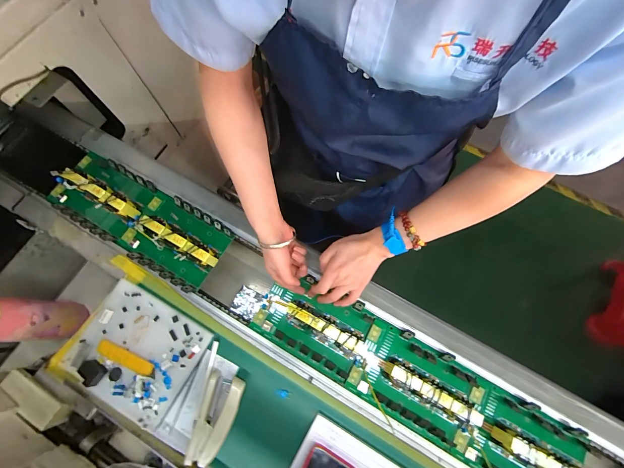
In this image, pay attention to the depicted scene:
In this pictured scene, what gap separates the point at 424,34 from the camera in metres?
0.195

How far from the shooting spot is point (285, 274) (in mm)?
430

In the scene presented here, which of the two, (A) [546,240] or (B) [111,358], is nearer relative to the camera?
(B) [111,358]

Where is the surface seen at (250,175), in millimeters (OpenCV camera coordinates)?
(-85, -80, 391)

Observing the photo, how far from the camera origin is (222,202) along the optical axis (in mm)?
542

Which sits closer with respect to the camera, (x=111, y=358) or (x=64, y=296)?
(x=111, y=358)

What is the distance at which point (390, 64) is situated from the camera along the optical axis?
0.224m

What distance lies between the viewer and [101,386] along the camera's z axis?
432mm

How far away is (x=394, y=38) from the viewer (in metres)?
0.208

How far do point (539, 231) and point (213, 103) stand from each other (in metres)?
1.593

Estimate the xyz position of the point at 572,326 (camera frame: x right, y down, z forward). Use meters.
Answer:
(1.099, 0.387, 1.202)

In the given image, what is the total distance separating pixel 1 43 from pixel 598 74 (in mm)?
698

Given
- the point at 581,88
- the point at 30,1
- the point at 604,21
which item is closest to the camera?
the point at 604,21

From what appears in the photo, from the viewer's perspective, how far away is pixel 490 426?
0.434 metres

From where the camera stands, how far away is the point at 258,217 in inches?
15.96

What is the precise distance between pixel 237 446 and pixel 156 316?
0.236m

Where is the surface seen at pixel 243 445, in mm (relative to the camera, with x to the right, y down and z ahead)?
(-103, 318, 430)

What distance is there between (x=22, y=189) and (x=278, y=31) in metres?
0.620

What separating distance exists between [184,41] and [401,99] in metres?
0.240

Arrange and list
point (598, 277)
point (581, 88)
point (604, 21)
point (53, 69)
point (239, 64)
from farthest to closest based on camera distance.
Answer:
1. point (598, 277)
2. point (53, 69)
3. point (239, 64)
4. point (581, 88)
5. point (604, 21)

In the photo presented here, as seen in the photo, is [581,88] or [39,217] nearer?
[581,88]

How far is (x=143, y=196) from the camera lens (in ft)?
2.148

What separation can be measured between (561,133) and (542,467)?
17.07 inches
